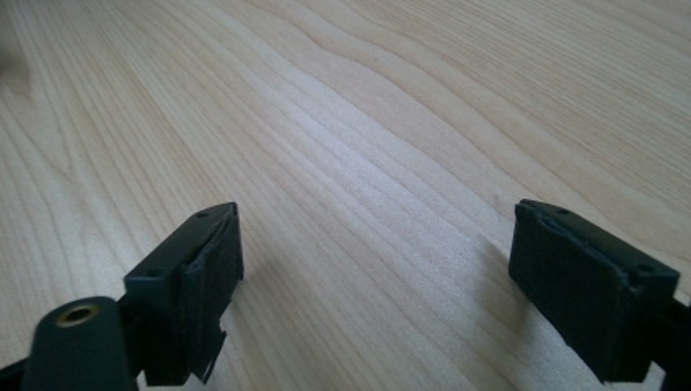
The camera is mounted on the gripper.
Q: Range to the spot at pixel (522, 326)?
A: around 9cm
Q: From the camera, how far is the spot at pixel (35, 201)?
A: around 12cm
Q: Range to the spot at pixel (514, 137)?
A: around 13cm
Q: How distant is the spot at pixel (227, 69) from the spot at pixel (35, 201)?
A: around 8cm
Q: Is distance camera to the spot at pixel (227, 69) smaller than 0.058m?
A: no
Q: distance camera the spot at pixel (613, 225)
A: around 11cm
